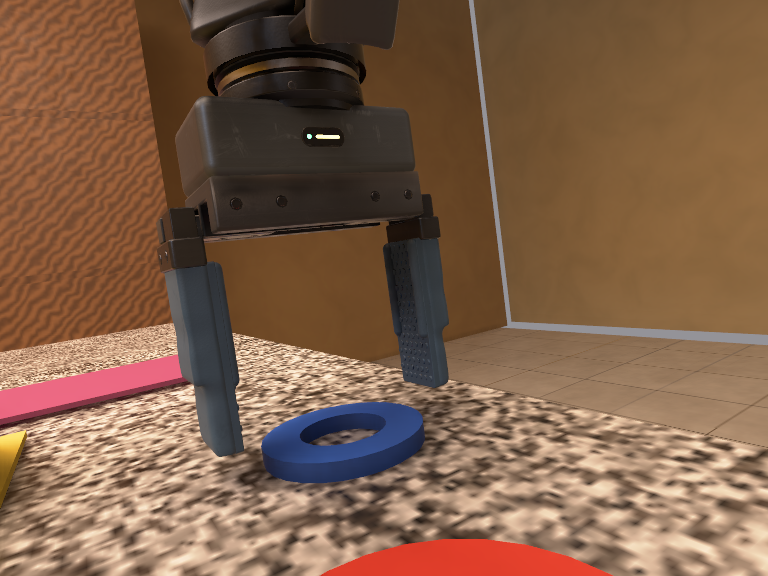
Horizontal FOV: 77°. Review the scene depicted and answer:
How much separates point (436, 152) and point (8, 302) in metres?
3.600

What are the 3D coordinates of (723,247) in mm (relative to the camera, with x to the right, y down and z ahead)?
(2419, -289, 3448)

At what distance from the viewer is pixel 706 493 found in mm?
145

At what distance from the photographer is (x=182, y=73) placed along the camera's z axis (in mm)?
3383

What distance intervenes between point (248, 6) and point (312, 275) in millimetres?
3724

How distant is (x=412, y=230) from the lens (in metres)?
0.240

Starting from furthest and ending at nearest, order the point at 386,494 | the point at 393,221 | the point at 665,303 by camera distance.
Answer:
the point at 665,303 > the point at 393,221 > the point at 386,494

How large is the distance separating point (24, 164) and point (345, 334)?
2.546 m

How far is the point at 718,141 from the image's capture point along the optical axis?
3379 millimetres

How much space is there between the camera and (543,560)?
111 mm

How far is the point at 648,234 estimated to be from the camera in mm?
3879

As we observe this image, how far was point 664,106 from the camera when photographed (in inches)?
143.33

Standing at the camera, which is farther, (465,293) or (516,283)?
(516,283)

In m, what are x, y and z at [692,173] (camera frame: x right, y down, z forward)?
(2.261, -0.839, 3.546)

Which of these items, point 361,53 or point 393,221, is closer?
point 361,53

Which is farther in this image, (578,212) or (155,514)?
(578,212)

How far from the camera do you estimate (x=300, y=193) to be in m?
0.193

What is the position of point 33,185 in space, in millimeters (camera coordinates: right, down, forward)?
(-1382, -404, 1908)

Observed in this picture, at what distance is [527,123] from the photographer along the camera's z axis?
4.704 meters

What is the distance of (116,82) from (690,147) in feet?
12.099

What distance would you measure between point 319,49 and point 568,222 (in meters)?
4.656

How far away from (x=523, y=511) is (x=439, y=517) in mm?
26

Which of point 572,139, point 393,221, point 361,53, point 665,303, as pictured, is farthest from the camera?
point 572,139
